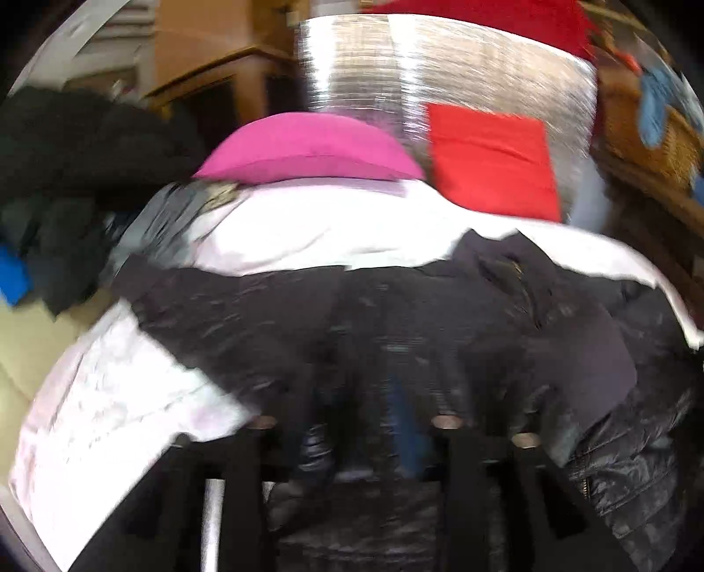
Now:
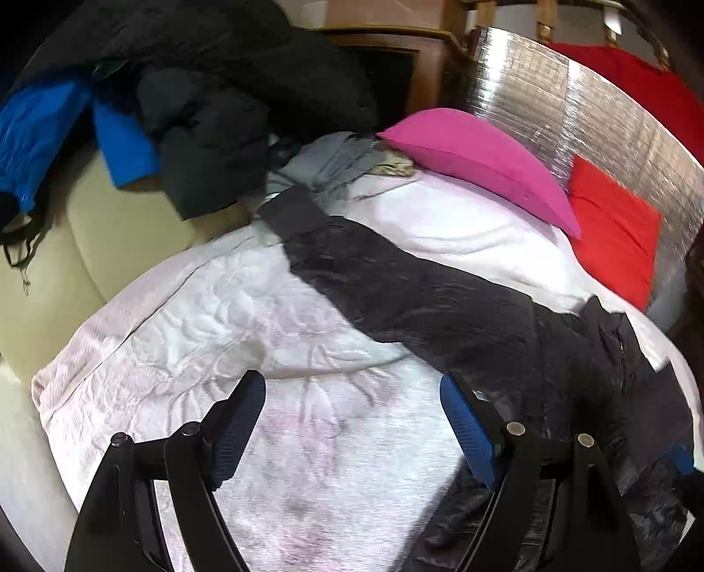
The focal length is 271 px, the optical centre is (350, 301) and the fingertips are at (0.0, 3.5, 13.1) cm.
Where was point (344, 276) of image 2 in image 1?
[171, 321]
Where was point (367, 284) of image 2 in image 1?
[185, 322]
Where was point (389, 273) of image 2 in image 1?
[204, 304]
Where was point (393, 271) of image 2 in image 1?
[207, 300]
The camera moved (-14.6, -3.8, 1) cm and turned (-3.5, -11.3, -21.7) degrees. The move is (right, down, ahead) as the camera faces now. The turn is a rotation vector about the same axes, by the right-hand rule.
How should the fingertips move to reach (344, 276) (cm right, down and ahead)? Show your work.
Match in image 1: (171, 321)
Lens distortion: too large to triangulate
Depth: about 30.6 cm
Right of the camera = (x - centre x) * depth / focal length = (344 - 350) * 30.6 / 271 = -0.7 cm
Down from the camera = (y - centre y) * depth / focal length = (276 - 301) * 30.6 / 271 = -2.8 cm
Offset = (right, down, depth) - fingertips = (-0.7, -2.8, 30.6) - (0.0, 3.5, 13.1) = (-0.7, -6.3, 17.5) cm
If I closed now, would that point be between the fingertips? no
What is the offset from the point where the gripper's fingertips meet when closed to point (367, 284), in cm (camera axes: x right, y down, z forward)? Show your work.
Match in image 1: (185, 322)
Lens distortion: too large to triangulate
Depth: about 29.0 cm
Right of the camera = (x - centre x) * depth / focal length = (367 - 350) * 29.0 / 271 = 1.8 cm
Down from the camera = (y - centre y) * depth / focal length = (284 - 301) * 29.0 / 271 = -1.8 cm
Offset = (right, down, depth) - fingertips = (1.8, -1.8, 29.0) - (0.0, 3.5, 13.1) = (1.8, -5.3, 15.9) cm
If I closed now, would that point be between the fingertips? no
